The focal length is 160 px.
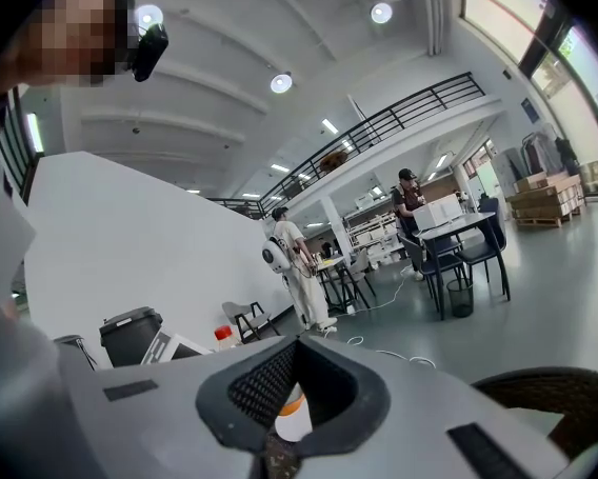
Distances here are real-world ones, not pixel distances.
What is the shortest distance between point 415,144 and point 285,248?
11.286 ft

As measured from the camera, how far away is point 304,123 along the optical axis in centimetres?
409.7

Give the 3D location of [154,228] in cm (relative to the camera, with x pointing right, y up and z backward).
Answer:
(-177.8, 17.0, -157.1)

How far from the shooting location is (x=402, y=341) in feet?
3.205

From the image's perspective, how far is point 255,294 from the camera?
7.883 ft

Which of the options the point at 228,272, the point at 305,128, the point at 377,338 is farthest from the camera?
the point at 305,128

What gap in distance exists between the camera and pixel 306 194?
13.765 feet

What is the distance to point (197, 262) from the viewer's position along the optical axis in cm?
186.7

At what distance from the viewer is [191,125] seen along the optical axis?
3.644m

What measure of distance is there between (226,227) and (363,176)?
3.254 metres

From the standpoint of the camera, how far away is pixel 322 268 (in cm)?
196.0

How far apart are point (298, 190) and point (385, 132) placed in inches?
106.38

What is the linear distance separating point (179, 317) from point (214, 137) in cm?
543.1

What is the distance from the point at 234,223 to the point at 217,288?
1181 mm

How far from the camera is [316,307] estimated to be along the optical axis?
1797 mm

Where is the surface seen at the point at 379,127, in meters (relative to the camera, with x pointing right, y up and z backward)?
(1.848, 2.645, -3.119)

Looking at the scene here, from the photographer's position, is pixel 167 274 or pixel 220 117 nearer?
pixel 167 274

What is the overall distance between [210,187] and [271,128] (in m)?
3.811

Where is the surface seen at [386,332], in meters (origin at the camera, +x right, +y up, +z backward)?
(0.809, -0.833, -1.195)

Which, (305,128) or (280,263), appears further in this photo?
(305,128)

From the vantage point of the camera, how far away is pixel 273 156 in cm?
492.9

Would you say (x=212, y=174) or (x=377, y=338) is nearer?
(x=377, y=338)

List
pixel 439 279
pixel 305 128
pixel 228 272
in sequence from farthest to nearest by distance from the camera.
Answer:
pixel 305 128 → pixel 228 272 → pixel 439 279
